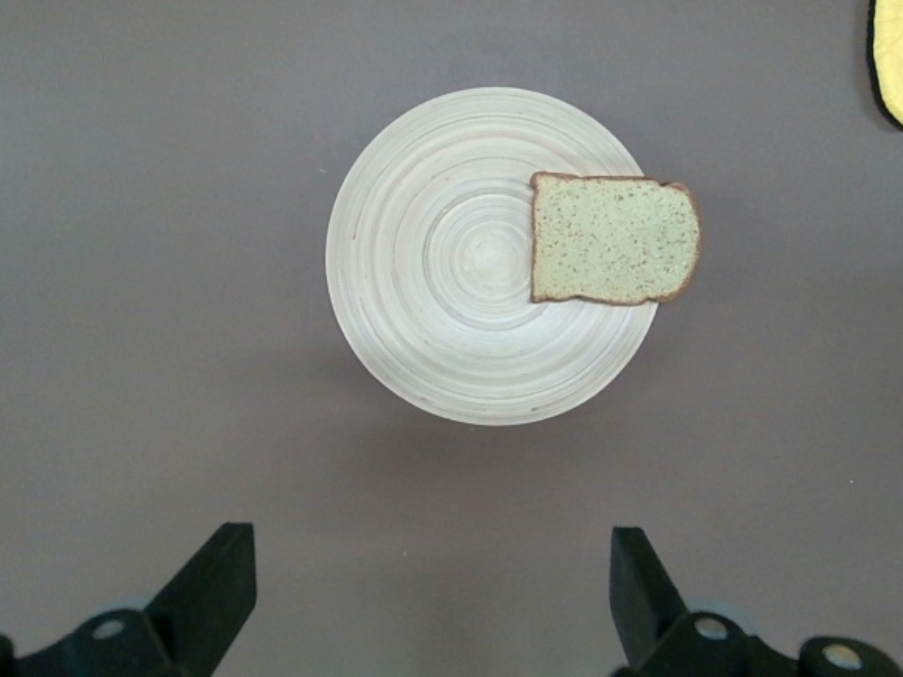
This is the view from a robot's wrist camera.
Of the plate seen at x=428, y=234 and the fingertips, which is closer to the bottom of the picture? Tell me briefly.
The fingertips are nearer the bottom of the picture than the plate seen at x=428, y=234.

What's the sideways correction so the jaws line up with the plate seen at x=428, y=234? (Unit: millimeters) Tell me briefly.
Should be 31 millimetres left.

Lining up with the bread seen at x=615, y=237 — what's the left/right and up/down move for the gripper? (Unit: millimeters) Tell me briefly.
131 millimetres right and 93 millimetres up should do it.

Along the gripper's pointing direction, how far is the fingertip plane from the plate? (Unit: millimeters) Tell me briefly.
About 399 millimetres.

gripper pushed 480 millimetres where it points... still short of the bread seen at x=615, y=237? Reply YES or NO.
NO.

